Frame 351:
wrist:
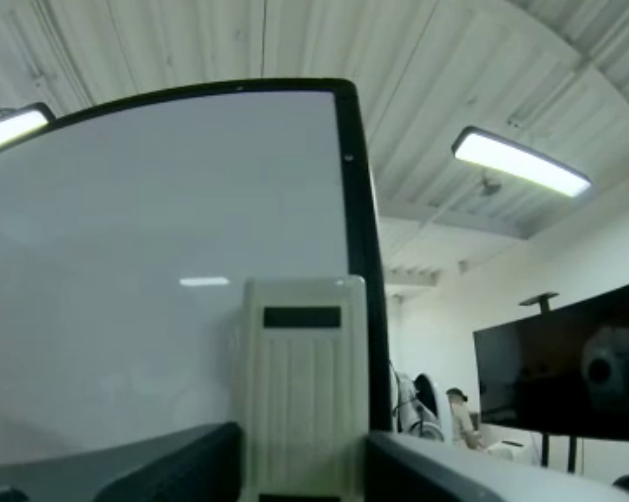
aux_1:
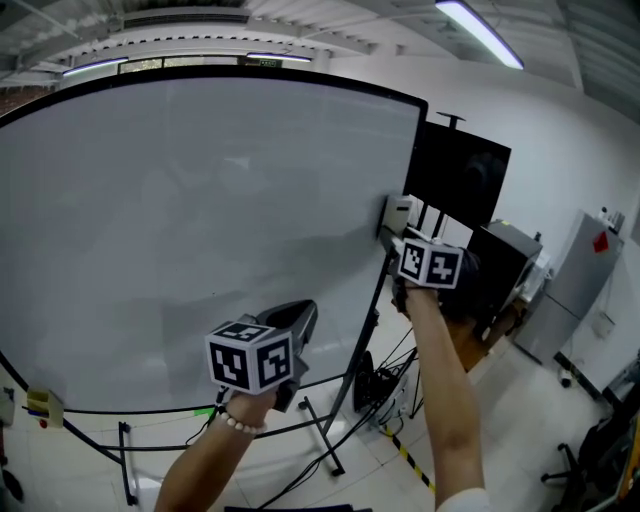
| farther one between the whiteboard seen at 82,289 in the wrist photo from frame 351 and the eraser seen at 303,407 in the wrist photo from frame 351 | the whiteboard |
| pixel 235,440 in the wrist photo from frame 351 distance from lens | 8.3 cm |
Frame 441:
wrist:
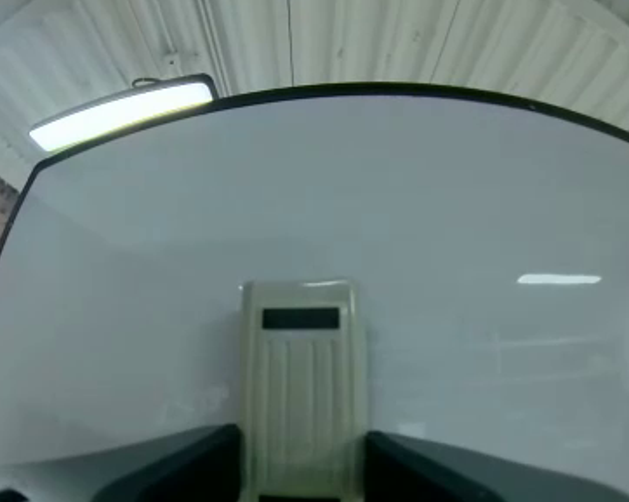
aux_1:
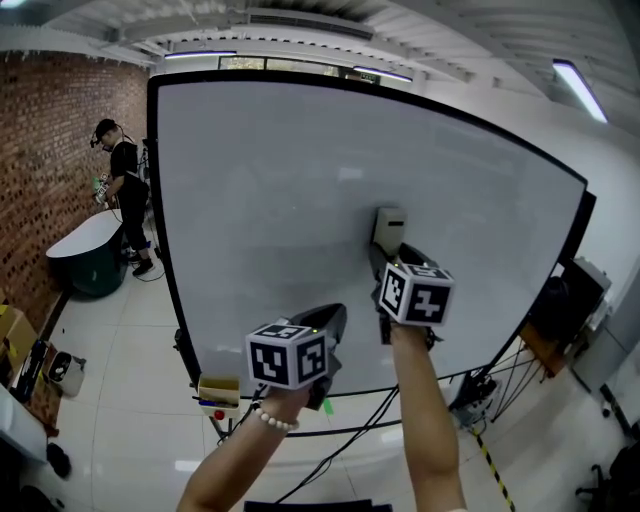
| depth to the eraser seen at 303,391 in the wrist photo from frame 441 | 8.8 cm |
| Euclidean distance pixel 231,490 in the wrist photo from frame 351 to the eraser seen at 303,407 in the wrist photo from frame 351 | 4.4 cm |
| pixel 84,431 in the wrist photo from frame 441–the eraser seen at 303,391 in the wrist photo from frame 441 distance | 18.7 cm |
